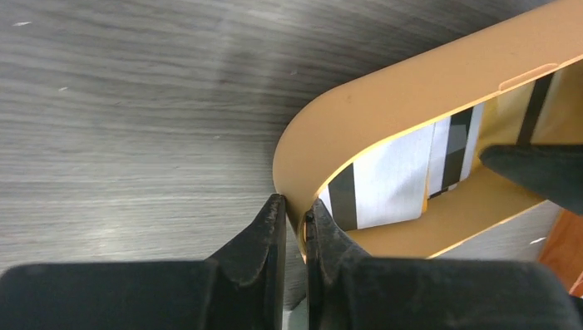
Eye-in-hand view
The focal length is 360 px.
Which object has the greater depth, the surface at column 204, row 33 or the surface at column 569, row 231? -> surface at column 569, row 231
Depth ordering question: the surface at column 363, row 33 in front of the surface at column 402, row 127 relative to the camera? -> no
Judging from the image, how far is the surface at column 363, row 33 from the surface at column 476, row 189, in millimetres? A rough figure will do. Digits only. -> 119
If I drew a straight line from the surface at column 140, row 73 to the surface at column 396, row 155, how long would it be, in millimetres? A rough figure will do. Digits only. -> 111
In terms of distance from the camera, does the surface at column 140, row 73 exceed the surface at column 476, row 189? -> no
